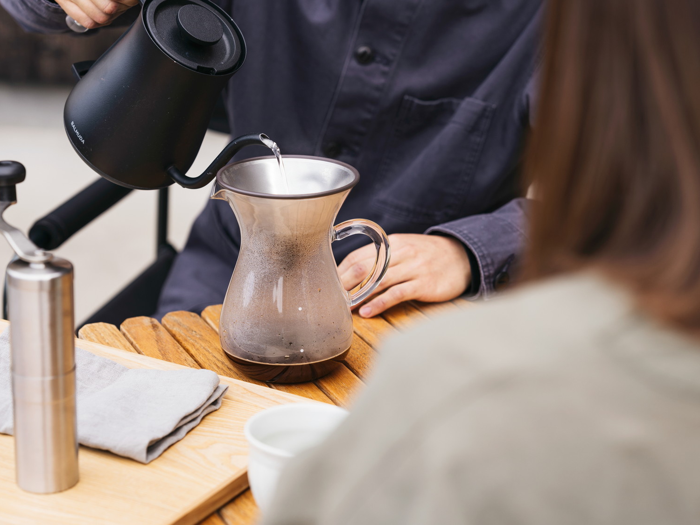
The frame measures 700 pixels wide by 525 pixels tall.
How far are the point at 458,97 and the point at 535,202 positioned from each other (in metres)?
0.90

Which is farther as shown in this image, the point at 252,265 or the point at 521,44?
the point at 521,44

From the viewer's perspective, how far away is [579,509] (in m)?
0.31

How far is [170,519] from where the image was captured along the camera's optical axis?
568 millimetres

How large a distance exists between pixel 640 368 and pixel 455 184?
0.99m

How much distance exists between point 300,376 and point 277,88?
0.63 m

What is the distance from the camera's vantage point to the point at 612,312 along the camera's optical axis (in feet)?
1.04

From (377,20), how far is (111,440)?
2.61 ft

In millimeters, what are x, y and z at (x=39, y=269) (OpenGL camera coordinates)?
(-204, -4, -520)

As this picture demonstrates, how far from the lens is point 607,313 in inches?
12.4

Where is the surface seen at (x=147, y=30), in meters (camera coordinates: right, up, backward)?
(-0.19, 0.22, -0.74)

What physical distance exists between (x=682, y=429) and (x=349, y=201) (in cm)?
102

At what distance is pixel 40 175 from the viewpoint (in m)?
3.34

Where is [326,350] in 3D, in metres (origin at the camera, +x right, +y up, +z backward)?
(-0.02, -0.09, -0.79)

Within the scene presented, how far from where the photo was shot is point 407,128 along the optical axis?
127cm

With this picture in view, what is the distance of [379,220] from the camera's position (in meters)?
1.28

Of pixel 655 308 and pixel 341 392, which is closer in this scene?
pixel 655 308

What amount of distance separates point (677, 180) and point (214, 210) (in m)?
1.10

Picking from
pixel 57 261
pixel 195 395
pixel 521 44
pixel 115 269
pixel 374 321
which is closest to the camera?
pixel 57 261

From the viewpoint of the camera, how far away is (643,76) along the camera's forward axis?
0.34 meters

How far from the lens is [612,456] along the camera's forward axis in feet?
0.99

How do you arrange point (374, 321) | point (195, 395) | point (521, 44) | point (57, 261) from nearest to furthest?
point (57, 261)
point (195, 395)
point (374, 321)
point (521, 44)

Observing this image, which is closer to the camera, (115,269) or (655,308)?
(655,308)
